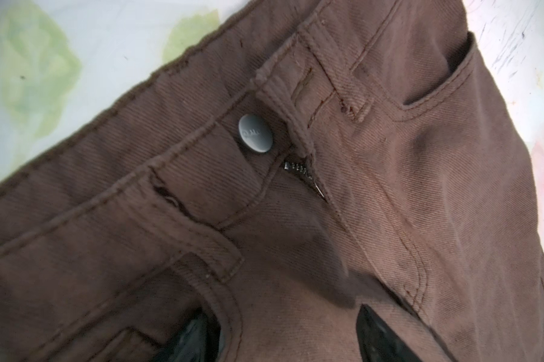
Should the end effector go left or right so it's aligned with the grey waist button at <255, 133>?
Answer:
Confirmed: left.
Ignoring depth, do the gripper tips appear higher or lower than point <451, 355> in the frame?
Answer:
In the frame, the gripper tips appear higher than point <451, 355>.
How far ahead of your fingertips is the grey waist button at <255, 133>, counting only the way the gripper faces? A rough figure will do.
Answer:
3cm in the pointing direction.
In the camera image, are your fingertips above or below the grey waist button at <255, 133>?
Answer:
In the camera image, the fingertips are below the grey waist button at <255, 133>.
